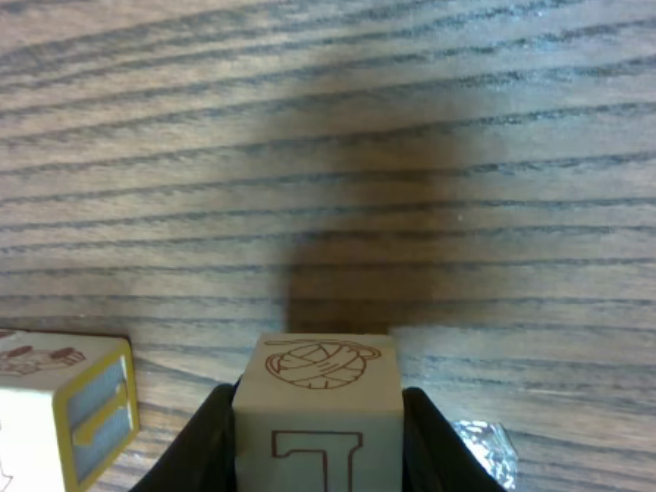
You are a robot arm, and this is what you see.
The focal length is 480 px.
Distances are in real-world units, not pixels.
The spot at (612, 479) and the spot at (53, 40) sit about 6.9 inches from each other.
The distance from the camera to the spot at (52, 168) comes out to 4.9 inches.
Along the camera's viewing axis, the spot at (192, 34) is 4.4 inches out.
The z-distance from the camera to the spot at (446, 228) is 4.3 inches.
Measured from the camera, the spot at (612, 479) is 4.6 inches away.
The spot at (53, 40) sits 4.6 inches from the camera.
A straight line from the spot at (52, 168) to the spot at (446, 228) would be 4.0 inches long.
